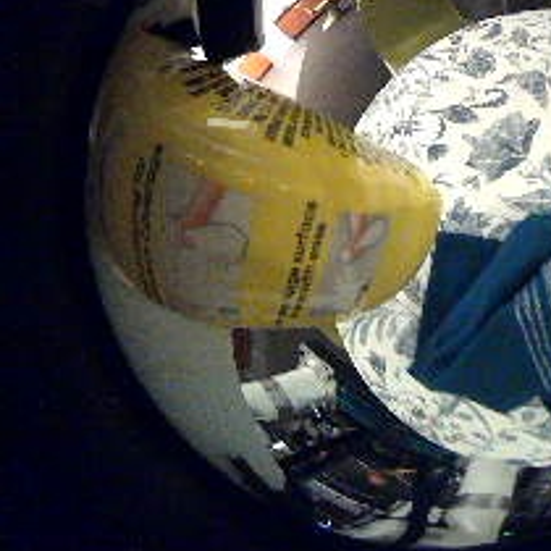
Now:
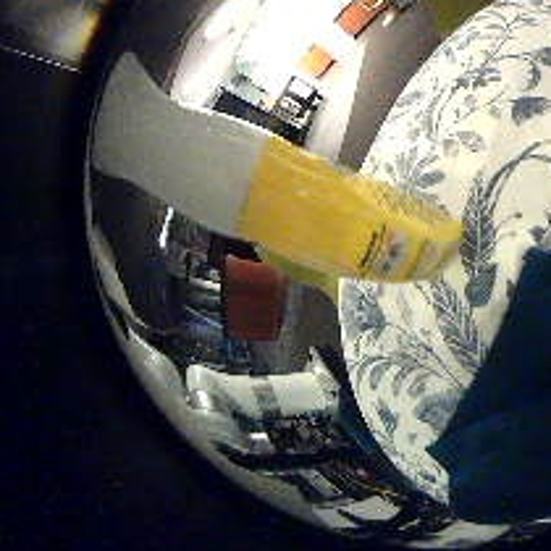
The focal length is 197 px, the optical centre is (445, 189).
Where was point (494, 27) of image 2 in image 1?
[419, 83]
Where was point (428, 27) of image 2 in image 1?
[368, 33]
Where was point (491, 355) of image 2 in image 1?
[428, 291]
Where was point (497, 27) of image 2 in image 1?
[421, 83]
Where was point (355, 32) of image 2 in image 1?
[295, 34]
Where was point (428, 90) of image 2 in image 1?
[374, 132]
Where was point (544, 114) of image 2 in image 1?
[445, 155]
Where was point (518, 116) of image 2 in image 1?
[430, 157]
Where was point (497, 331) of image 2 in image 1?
[428, 277]
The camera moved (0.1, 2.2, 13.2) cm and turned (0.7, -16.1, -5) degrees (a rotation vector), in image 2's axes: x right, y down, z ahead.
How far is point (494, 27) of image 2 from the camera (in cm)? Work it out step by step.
Same point in image 1: (419, 83)
Lens distortion: too large to triangulate
Depth by eye ≈ 22.0 cm
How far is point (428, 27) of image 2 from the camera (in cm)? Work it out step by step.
Same point in image 1: (368, 33)
Lens distortion: too large to triangulate
Depth by eye ≈ 189.9 cm
